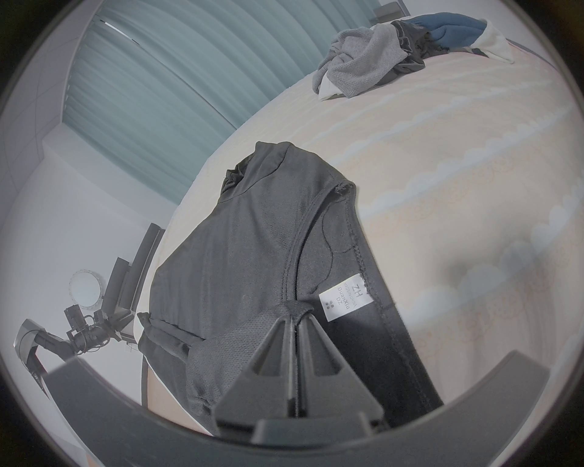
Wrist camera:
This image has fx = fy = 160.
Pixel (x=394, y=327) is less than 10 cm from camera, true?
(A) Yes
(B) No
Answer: (A) Yes
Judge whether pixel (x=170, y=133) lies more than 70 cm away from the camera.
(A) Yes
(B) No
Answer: (A) Yes
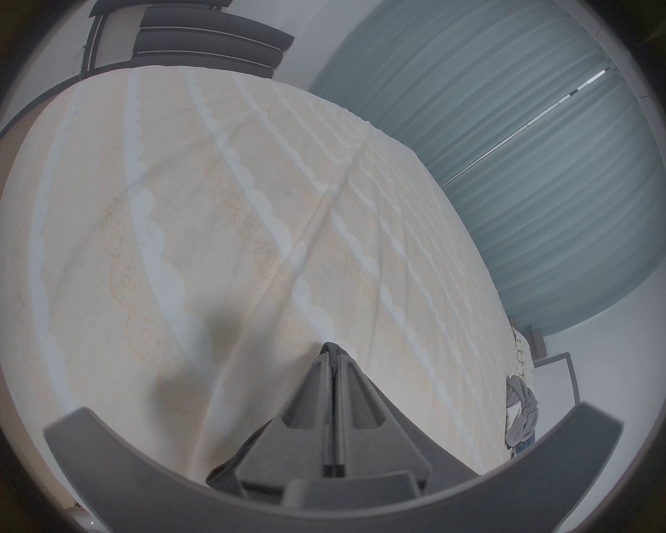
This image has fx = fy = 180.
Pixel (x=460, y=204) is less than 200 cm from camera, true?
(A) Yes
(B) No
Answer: (A) Yes
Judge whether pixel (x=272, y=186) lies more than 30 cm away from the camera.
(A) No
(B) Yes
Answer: (A) No
